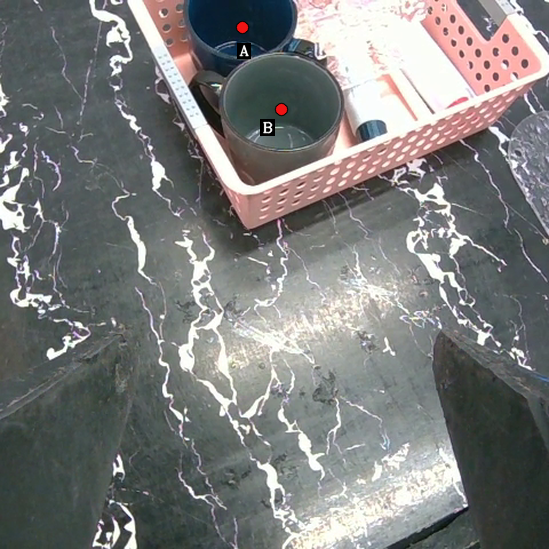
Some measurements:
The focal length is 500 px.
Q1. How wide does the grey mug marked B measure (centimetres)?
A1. 9.4 centimetres

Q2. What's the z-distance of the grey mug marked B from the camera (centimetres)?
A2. 41.1 centimetres

